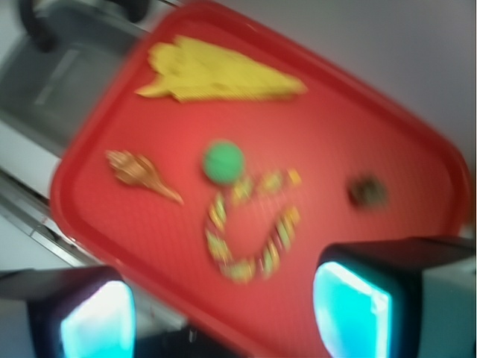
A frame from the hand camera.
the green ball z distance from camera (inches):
8.6
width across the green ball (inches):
1.5
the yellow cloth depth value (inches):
10.0
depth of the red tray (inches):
10.2
